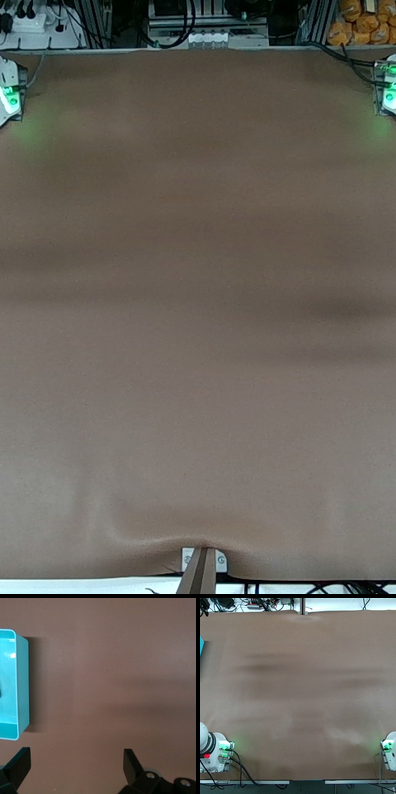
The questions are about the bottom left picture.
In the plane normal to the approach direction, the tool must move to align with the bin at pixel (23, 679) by 19.2 centimetres left and 9.0 centimetres up.
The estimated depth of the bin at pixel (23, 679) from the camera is 49.5 centimetres.
